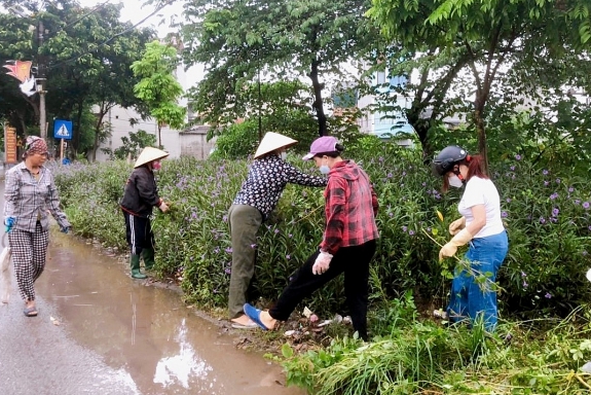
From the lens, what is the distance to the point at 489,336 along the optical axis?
327 cm

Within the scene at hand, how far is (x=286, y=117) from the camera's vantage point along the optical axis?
34.3 feet

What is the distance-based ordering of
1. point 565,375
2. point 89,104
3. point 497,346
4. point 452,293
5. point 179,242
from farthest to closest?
point 89,104 > point 179,242 > point 452,293 > point 497,346 > point 565,375

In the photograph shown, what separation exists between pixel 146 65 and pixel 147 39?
789 centimetres

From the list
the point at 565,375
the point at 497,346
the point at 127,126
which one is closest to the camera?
the point at 565,375

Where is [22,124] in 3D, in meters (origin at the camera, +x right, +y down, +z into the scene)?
(-15.55, -4.12, 30.05)

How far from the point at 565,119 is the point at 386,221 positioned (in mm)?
3186

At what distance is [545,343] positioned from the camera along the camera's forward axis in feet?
10.9

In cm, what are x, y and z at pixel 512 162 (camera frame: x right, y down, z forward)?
(245, -40, 596)

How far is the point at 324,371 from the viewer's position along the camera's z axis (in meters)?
3.24

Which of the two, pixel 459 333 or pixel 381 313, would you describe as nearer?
pixel 459 333

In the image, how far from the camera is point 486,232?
363 centimetres

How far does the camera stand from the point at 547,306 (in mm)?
4350

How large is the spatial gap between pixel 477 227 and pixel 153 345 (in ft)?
8.85

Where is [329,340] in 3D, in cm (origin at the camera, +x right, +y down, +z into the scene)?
(26, 110, 407)

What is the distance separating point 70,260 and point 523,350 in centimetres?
622

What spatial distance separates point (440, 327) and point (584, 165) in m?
3.85

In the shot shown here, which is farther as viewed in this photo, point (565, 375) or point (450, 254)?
point (450, 254)

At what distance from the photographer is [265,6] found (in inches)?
363

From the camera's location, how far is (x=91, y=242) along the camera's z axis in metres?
8.71

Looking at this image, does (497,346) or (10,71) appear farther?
(10,71)

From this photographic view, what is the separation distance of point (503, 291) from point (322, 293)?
4.79 feet

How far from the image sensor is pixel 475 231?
3.47m
